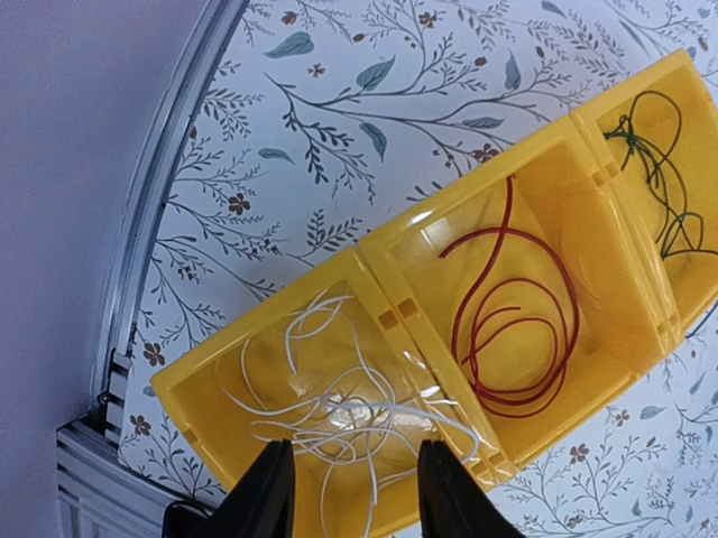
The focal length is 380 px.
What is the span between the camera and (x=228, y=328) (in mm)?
160

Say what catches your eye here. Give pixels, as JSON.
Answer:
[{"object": "black cable", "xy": [662, 168]}, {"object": "dark red cable", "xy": [512, 332]}, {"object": "whitish cable", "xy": [337, 409]}]

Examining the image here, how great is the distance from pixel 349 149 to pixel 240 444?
0.183m

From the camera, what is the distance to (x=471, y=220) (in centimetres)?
23.0

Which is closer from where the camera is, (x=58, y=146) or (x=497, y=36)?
(x=58, y=146)

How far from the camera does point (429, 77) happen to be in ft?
0.752

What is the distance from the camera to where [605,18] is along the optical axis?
22.3 centimetres

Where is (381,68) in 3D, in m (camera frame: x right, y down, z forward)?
(0.017, -0.128, 0.229)

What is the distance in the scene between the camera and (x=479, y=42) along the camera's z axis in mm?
227

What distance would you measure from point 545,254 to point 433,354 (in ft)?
0.409

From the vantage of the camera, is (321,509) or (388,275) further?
(321,509)

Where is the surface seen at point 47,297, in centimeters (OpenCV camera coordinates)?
(-22.3, 2.5, 21.5)

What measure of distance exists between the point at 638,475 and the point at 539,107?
324mm

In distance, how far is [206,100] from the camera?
233 mm

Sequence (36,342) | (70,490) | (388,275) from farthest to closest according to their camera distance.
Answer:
(70,490) → (36,342) → (388,275)

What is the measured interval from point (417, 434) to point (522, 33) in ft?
0.963

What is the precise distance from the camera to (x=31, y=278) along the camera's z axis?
0.195 meters

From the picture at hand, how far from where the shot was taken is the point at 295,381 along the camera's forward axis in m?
0.236
